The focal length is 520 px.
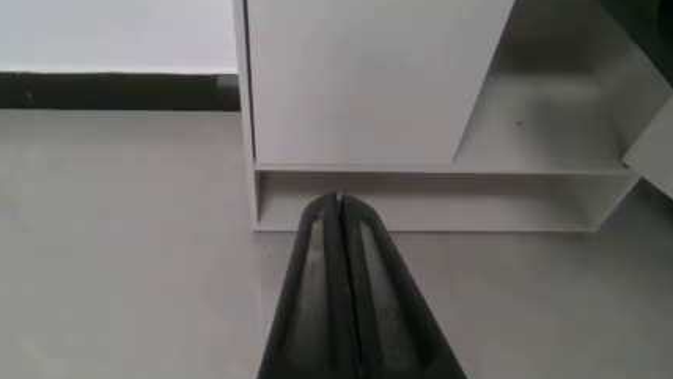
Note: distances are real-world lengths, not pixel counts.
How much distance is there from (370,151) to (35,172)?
1.400ft

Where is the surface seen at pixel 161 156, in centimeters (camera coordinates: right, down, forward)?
(-23.0, -4.3, 65.2)

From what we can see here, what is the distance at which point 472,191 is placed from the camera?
2.129 feet

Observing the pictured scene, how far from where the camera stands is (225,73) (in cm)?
68.3

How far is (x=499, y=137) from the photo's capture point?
1.860 feet

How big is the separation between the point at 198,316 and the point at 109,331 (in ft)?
0.303

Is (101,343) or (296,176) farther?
(296,176)

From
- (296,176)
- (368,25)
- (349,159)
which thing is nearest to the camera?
(368,25)

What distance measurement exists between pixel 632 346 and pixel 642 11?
0.403 metres

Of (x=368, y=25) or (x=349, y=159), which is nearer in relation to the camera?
(x=368, y=25)

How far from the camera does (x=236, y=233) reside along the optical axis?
0.593 meters

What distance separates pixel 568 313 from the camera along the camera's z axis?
579mm

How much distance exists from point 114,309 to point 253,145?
0.231 meters

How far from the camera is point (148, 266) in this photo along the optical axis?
0.551 meters

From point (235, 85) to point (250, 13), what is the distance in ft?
1.028

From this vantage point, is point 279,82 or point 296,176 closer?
point 279,82

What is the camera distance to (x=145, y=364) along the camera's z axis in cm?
48.1

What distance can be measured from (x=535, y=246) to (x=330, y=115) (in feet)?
1.073

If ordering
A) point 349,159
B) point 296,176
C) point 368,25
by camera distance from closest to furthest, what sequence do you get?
point 368,25, point 349,159, point 296,176

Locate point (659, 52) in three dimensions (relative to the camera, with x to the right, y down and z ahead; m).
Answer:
(0.175, -0.074, 0.297)

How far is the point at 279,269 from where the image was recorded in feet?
1.875

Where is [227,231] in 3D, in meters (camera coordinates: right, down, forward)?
(-0.131, 0.050, 0.592)

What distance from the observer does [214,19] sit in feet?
2.059
